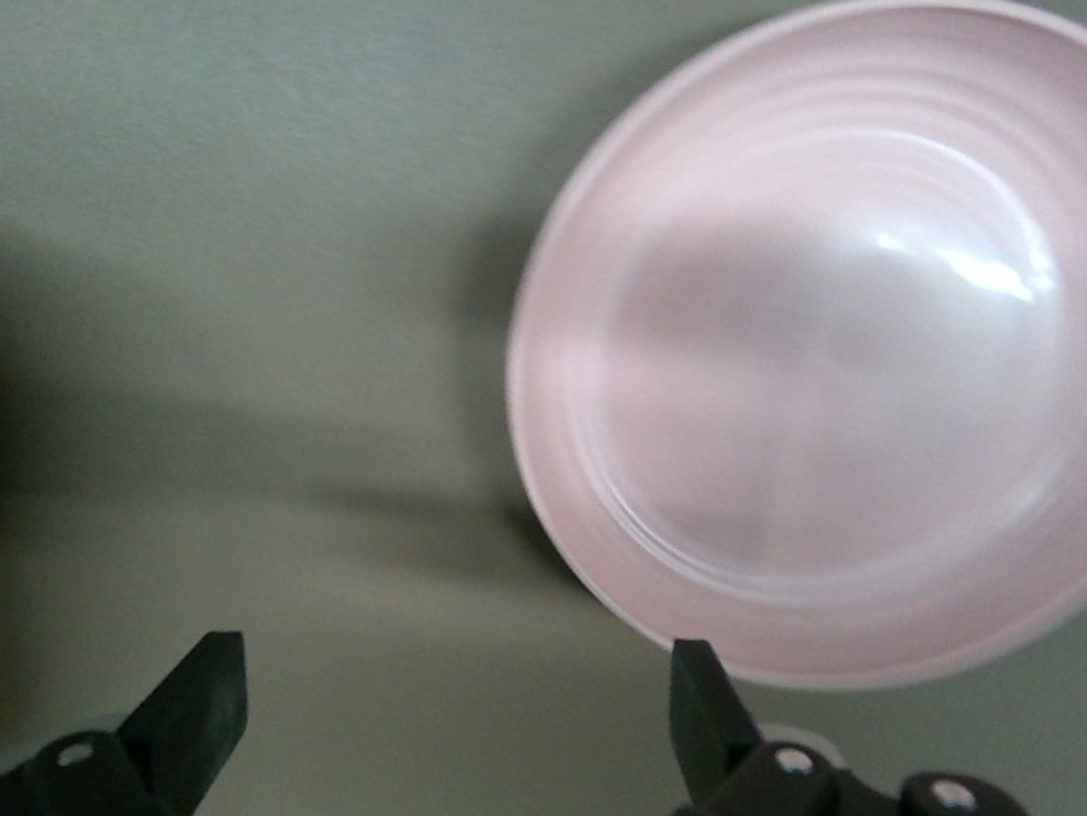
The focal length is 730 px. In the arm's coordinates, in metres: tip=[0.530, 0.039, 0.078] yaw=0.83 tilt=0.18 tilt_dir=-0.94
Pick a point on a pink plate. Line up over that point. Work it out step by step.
Pink plate: pixel (804, 357)
Where the gripper would land: (482, 523)
Offset right in the image ≈ 0.103 m
Offset up in the image ≈ 0.056 m
Image right, in the arm's axes = (cos(yaw), sin(yaw)) = (cos(0.83), sin(0.83)) = (0.675, 0.738)
Image up, in the arm's axes = (-sin(yaw), cos(yaw)) = (-0.738, 0.675)
Move = offset right × image right + offset up × image up = 0.103 × (0.675, 0.738) + 0.056 × (-0.738, 0.675) = (0.028, 0.114) m
New position = tip + move = (0.530, 0.039) + (0.028, 0.114) = (0.558, 0.153) m
Length of the move = √(0.028² + 0.114²) = 0.117 m
Lined up already (within 0.02 m)? 0.117 ≥ 0.02, so no
